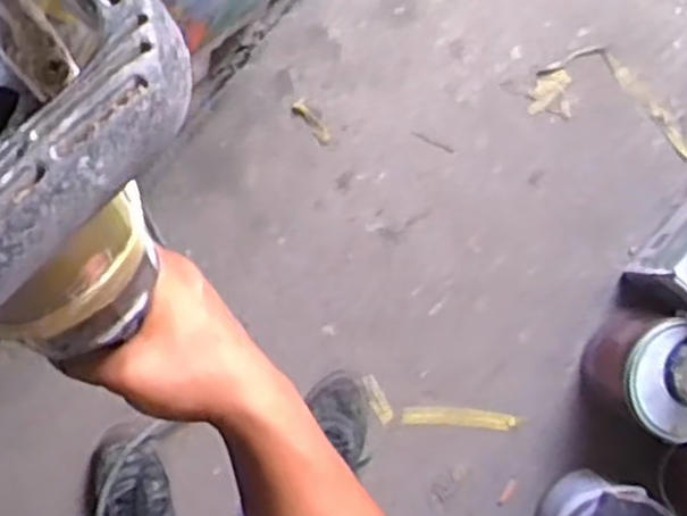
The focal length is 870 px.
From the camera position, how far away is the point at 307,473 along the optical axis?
0.461 meters

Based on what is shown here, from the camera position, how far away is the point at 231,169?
3.997ft

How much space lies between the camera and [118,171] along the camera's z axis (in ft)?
0.635

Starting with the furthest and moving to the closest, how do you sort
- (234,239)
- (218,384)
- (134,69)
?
(234,239) > (218,384) > (134,69)

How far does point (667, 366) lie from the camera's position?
111.1cm

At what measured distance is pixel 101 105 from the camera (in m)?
0.192

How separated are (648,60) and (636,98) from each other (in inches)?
2.33

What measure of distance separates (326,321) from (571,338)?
0.371 metres

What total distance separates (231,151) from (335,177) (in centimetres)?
15.1

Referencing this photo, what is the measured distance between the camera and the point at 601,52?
1284 mm

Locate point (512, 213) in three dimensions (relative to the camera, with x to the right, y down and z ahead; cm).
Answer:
(24.9, -6.6, 127.2)

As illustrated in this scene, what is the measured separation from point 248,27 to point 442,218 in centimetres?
38.5

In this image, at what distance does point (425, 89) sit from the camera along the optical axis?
124.7 centimetres

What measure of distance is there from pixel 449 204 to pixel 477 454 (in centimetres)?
37.0

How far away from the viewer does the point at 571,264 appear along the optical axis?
128.3 cm

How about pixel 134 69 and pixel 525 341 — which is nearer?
pixel 134 69

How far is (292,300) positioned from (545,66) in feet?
1.648

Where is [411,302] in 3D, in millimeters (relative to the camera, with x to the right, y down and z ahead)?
(99, 65, 1258)

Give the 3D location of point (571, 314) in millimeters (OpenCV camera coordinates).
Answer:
(341, 84, 1288)

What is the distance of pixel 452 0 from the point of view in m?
1.245

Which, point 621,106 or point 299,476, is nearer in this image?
point 299,476

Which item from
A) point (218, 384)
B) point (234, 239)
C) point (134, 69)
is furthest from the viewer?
point (234, 239)

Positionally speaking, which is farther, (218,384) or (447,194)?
(447,194)
